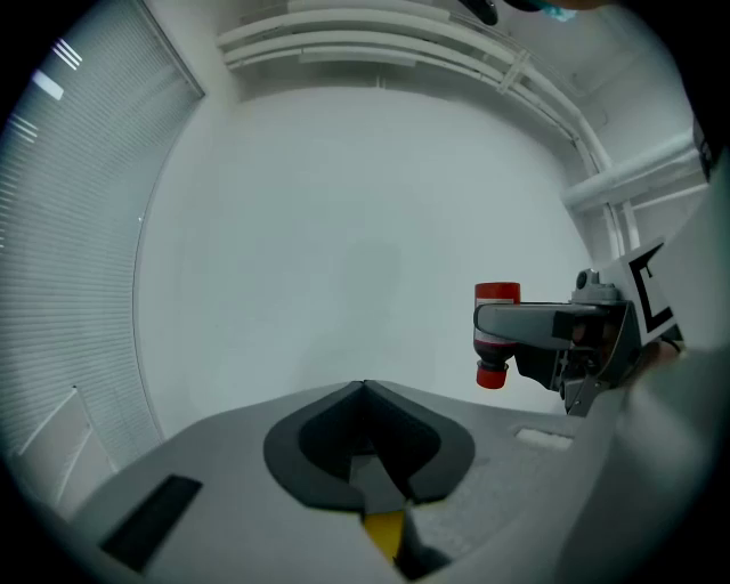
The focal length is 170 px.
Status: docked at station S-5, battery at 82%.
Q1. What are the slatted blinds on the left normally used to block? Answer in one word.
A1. Light

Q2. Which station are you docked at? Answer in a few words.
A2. Station S-5

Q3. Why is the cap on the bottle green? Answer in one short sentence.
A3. The bottle's cap isn't green, it is red.

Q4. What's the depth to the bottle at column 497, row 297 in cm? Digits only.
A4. 12.8

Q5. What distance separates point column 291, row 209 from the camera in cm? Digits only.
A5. 73.3

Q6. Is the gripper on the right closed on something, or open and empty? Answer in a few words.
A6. Closed on something

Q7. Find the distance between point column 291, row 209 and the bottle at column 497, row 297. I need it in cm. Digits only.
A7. 86.1

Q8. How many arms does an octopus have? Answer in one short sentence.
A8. An octopus has eight arms.

